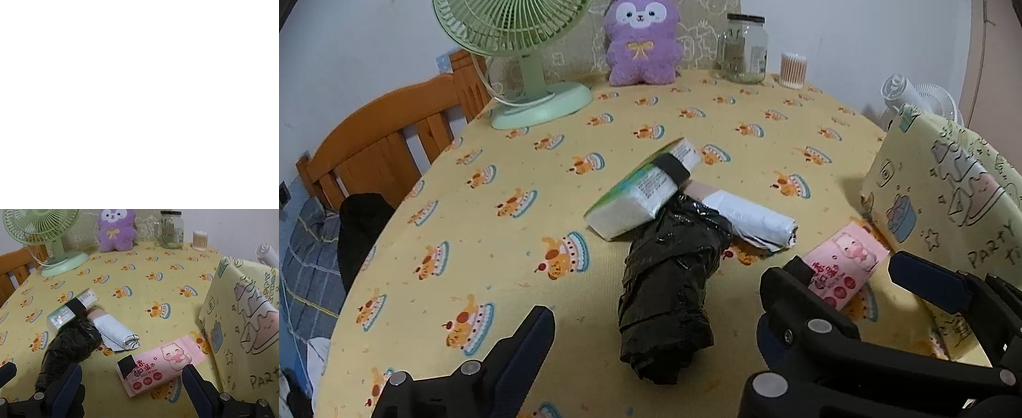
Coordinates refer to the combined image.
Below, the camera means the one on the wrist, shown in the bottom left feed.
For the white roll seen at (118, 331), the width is 0.033 m.
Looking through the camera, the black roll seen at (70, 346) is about 0.149 m away.
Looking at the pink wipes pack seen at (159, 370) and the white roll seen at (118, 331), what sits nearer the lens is the pink wipes pack.
